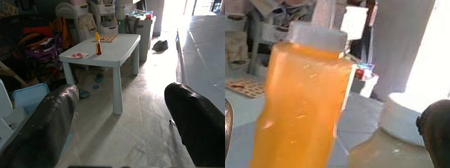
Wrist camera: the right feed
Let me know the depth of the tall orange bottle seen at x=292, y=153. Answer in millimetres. 197
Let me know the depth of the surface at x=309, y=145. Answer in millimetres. 196
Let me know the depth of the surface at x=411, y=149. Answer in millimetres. 181
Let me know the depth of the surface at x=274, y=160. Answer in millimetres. 200
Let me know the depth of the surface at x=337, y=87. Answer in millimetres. 192
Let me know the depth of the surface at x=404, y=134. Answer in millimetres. 185
